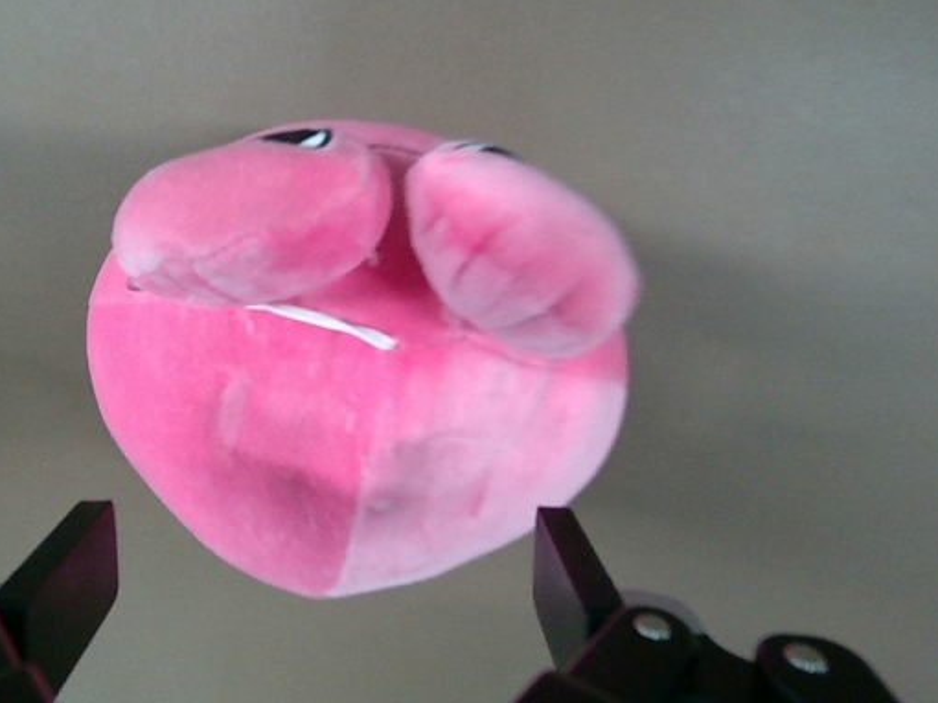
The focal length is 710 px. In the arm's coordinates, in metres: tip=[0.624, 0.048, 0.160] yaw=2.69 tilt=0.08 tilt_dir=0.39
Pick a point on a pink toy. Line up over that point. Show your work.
Pink toy: pixel (357, 343)
Going straight down, the gripper lands at: (342, 477)
Gap right in the image ≈ 0.006 m
Gap up in the image ≈ 0.038 m
Image right, in the arm's axes = (cos(yaw), sin(yaw)) = (cos(2.69), sin(2.69)) = (-0.900, 0.436)
Image up, in the arm's axes = (-sin(yaw), cos(yaw)) = (-0.436, -0.900)
Move = gap right * image right + gap up * image up = 0.006 * (-0.900, 0.436) + 0.038 * (-0.436, -0.900) = (-0.022, -0.032) m
Goal = tip + move = (0.624, 0.048) + (-0.022, -0.032) = (0.602, 0.016) m
Length of the move = sqrt((-0.022)^2 + (-0.032)^2) = 0.039 m
Lined up before the move (within 0.02 m)? 0.039 >= 0.02, so no
